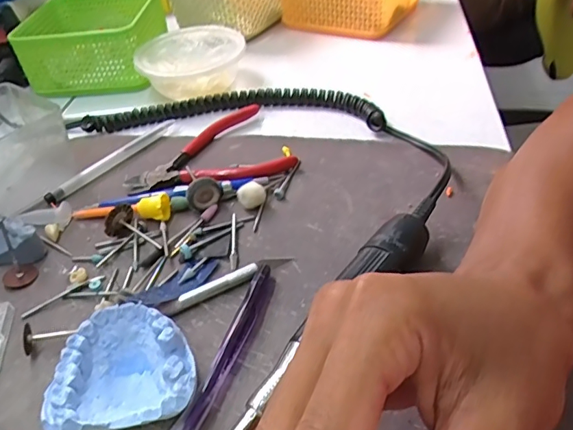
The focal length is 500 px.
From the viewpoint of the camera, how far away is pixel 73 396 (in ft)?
0.726

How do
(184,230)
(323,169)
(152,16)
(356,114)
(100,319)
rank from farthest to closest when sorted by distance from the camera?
1. (152,16)
2. (356,114)
3. (323,169)
4. (184,230)
5. (100,319)

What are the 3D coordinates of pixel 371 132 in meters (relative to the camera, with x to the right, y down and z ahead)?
(0.067, -0.066, 0.393)

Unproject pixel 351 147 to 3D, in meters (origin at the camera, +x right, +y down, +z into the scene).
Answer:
(0.051, -0.053, 0.389)

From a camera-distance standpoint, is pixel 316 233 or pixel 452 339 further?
pixel 316 233

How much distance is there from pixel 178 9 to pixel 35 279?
35.8 centimetres

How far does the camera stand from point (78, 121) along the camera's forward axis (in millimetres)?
434

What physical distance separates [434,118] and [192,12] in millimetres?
319

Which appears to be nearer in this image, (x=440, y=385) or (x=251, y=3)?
(x=440, y=385)

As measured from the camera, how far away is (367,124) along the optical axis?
395 mm

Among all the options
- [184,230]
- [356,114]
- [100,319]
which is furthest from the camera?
[356,114]

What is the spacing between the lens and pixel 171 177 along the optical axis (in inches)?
14.37

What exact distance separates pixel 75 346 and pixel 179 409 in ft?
0.202

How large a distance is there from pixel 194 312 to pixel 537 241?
176mm

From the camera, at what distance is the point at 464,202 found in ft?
1.091

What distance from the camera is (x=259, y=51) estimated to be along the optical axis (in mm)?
529

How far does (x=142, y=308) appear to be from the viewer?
0.250m

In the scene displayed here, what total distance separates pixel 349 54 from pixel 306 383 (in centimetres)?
47.4

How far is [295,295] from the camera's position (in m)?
0.283

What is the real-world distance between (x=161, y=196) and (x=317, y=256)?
0.113m

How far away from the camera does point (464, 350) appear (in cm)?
14.9

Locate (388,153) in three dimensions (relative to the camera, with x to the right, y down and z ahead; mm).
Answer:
(77, -46, 378)

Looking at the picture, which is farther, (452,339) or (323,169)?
(323,169)
